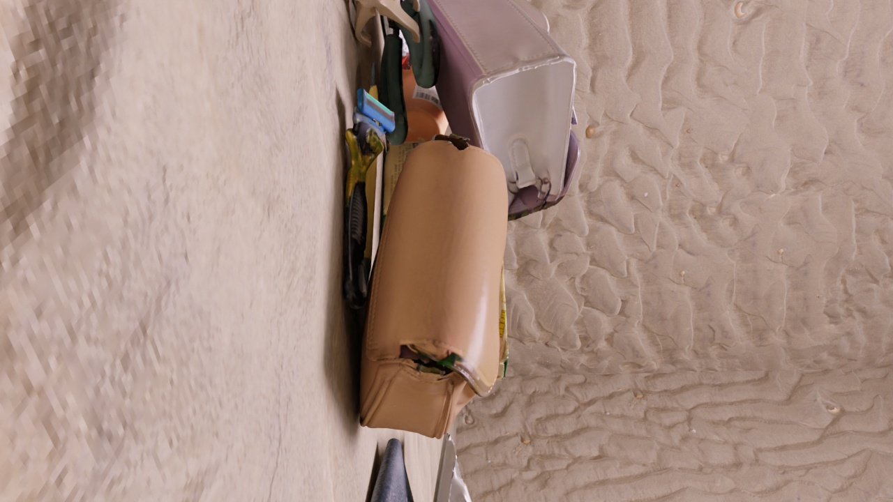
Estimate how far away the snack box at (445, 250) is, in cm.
61.4
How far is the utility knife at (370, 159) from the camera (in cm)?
48.3
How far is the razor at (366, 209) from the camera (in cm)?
42.5
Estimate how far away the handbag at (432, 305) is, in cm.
45.8
